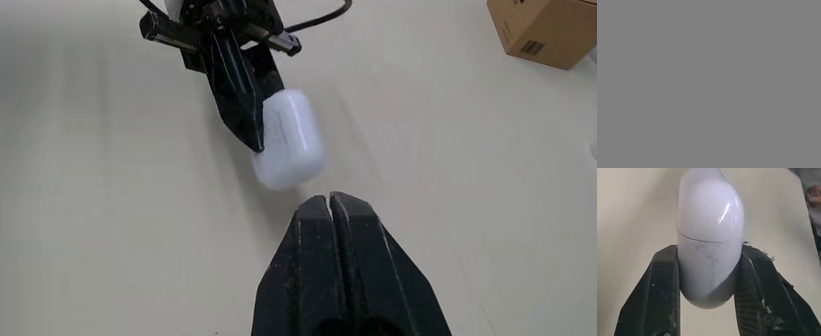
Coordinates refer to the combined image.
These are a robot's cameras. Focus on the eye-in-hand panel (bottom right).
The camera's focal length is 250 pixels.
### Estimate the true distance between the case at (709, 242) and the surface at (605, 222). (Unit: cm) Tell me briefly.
Estimated: 14.7 cm.

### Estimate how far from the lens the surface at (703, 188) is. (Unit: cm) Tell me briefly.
7.3 cm from the camera.

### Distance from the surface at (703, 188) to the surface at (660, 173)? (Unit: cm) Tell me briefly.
Straight line: 22.2 cm.

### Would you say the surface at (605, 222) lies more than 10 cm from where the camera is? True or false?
True.

